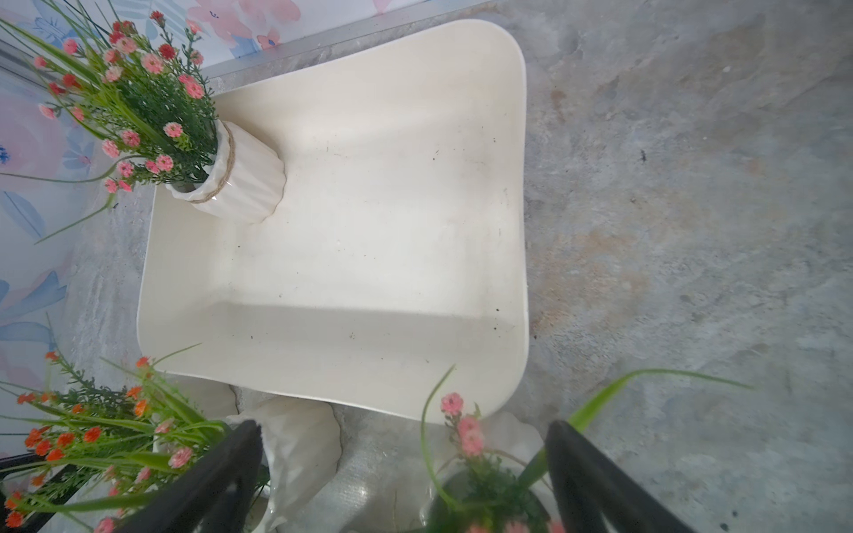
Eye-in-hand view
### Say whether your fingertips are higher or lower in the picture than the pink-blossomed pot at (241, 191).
Lower.

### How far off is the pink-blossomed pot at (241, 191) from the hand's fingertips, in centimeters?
28.9 centimeters.

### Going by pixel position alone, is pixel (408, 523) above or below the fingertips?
Below.

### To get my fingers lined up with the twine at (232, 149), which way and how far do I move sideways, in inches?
6.5 inches to the left.

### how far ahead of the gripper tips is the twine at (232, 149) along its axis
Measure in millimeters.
230 millimeters.

